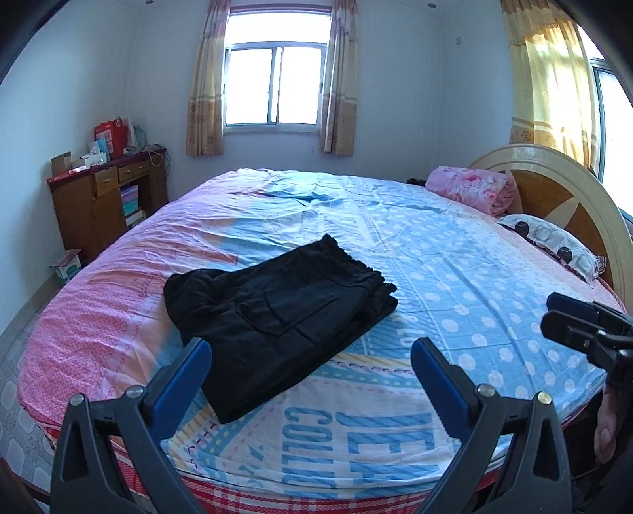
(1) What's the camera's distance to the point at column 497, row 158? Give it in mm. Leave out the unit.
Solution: 1218
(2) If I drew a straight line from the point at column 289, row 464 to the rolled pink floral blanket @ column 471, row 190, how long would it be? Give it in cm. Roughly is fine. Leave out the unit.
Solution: 149
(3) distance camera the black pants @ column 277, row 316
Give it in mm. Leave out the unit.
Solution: 283
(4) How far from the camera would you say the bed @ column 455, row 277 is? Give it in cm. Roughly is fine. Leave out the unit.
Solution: 45
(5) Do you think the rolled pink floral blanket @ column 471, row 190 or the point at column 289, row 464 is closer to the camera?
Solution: point at column 289, row 464
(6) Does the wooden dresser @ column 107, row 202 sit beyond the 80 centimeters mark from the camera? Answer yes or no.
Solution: Yes.
